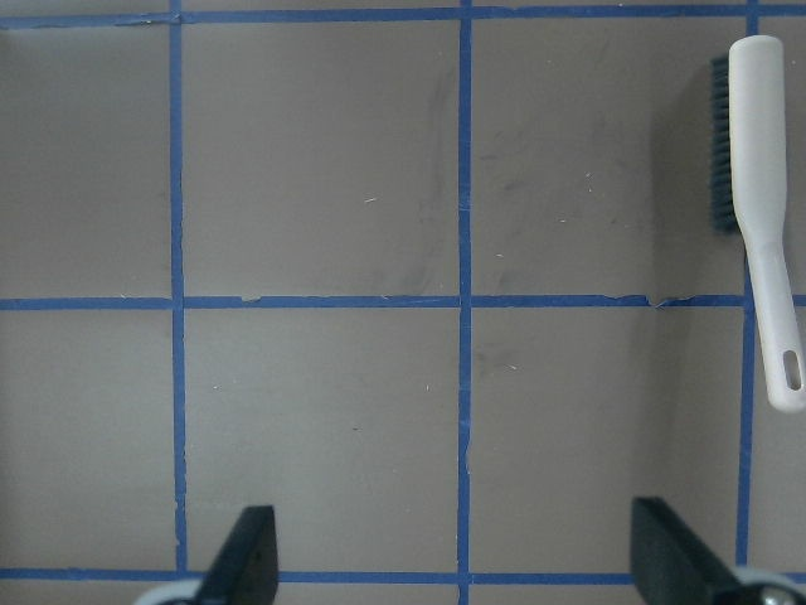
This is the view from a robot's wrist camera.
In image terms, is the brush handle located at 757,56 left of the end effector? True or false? False.
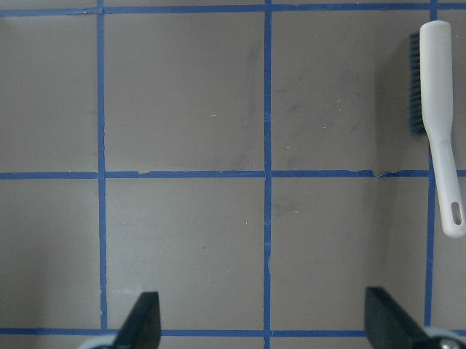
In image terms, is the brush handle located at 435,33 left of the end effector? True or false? False.
